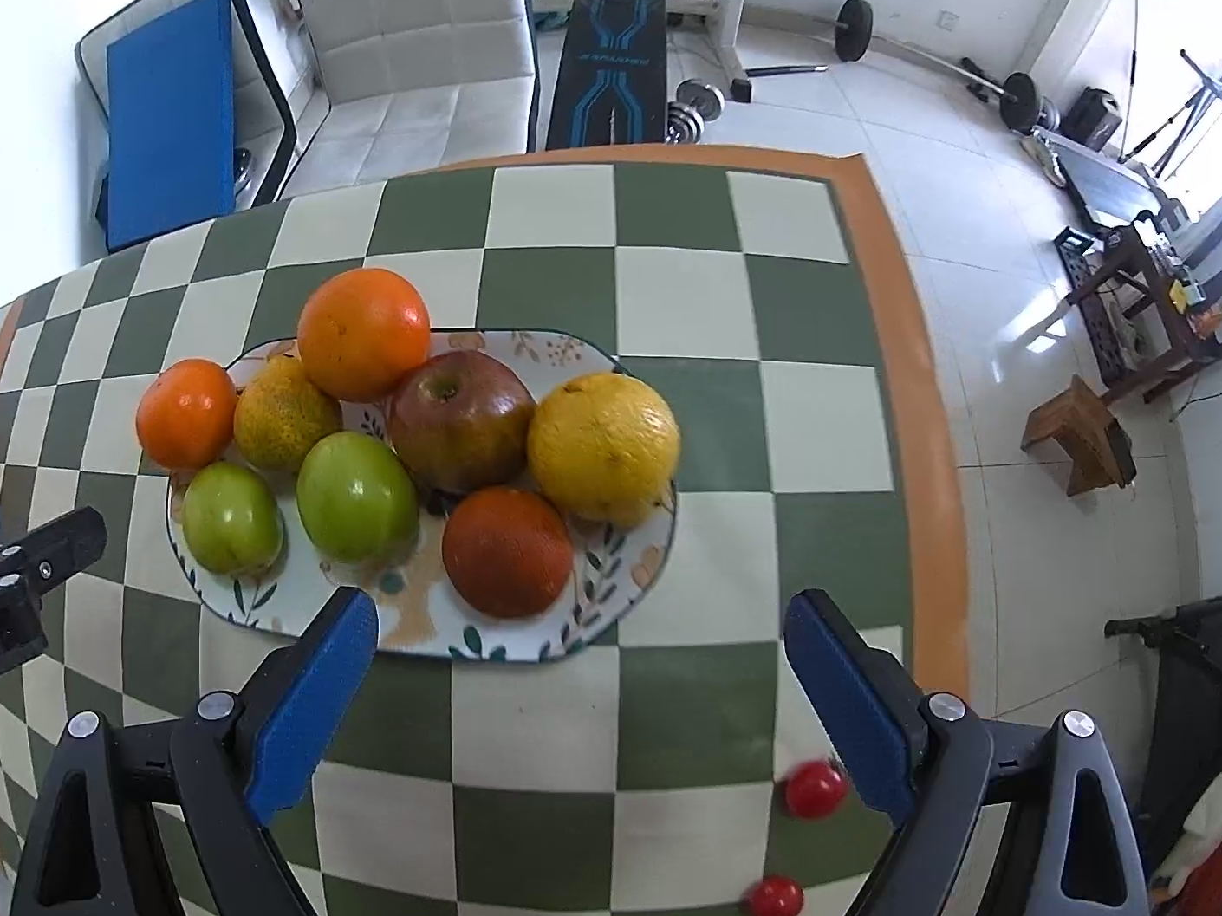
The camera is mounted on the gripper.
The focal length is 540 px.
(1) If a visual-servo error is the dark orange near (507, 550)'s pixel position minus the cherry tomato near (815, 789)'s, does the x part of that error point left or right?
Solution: left
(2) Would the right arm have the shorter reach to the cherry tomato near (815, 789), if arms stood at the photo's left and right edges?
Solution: yes
